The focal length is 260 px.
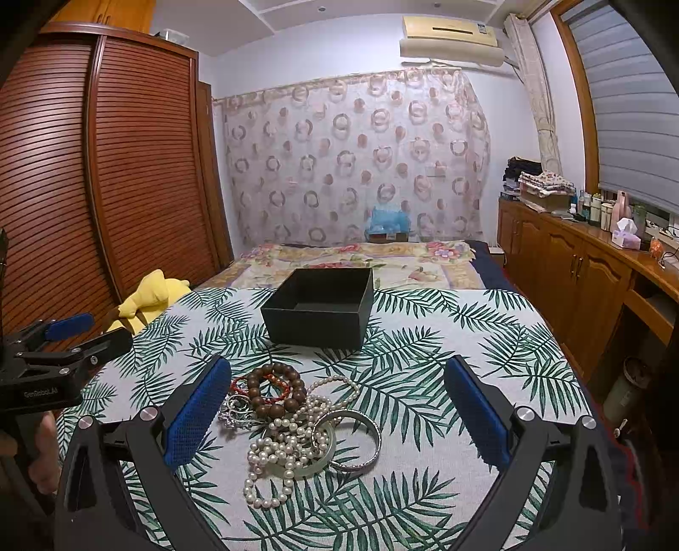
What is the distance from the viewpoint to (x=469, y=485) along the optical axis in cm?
14.4

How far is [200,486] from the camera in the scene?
15.8 cm

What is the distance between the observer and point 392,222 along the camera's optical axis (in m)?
2.07

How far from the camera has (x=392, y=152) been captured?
6.240ft

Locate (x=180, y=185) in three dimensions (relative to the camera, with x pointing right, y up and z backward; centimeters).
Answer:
(-81.6, 52.0, -110.3)

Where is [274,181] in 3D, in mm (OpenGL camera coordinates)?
(-562, 925, -2138)

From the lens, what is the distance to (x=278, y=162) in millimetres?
2060

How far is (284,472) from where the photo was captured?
0.575 ft

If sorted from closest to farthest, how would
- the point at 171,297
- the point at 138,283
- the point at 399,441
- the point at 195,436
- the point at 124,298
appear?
1. the point at 195,436
2. the point at 399,441
3. the point at 171,297
4. the point at 124,298
5. the point at 138,283

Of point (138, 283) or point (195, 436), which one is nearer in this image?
point (195, 436)

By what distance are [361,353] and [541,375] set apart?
0.744ft

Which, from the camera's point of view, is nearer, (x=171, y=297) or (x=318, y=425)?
(x=318, y=425)

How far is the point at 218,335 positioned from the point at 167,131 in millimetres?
1223

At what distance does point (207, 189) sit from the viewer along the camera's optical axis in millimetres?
1327

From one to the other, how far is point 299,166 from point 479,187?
5.008 ft

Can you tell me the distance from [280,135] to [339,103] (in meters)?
0.58

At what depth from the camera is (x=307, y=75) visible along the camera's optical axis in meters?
1.71
